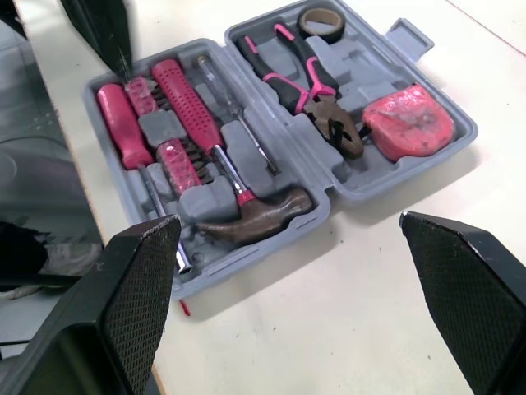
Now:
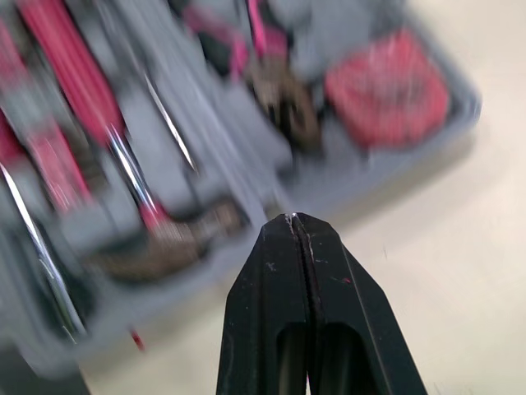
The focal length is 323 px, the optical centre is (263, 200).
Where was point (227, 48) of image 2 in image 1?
[294, 92]
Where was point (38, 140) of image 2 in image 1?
[164, 147]
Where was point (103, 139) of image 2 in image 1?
[209, 149]
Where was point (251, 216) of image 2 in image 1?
[318, 201]
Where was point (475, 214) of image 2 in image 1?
[482, 206]
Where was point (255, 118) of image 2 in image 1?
[315, 136]
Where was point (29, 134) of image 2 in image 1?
[158, 143]
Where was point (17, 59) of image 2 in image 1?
[150, 96]
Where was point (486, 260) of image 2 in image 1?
[494, 239]
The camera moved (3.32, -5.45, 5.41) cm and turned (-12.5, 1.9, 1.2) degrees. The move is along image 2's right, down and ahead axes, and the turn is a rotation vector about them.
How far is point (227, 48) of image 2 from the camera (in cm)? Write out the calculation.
Same point in image 1: (294, 92)
Lens distortion: small
Without the rotation = (294, 92) rotated by (12.5, -1.9, -1.2) degrees = (283, 6)
Parallax in x = 283 - 227 = 56 px
Pixels from centre = 283 - 263 = 20 px
Depth = (focal length · move right - pixels from centre · move ahead) / parallax = (323 · 3.32 - 20 · 5.41) / 56 = (1072.36 - 108.2) / 56 = 964.16 / 56 = 17.2 cm
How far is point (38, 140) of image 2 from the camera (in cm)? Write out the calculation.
Same point in image 1: (164, 147)
Lens distortion: small
Without the rotation = (164, 147) rotated by (12.5, -1.9, -1.2) degrees = (144, 72)
Parallax in x = 144 - 38 = 106 px
Pixels from centre = 144 - 263 = -119 px
Depth = (focal length · move right - pixels from centre · move ahead) / parallax = (323 · 3.32 - (-119) · 5.41) / 106 = (1072.36 - (-643.79)) / 106 = 1716.15 / 106 = 16.2 cm
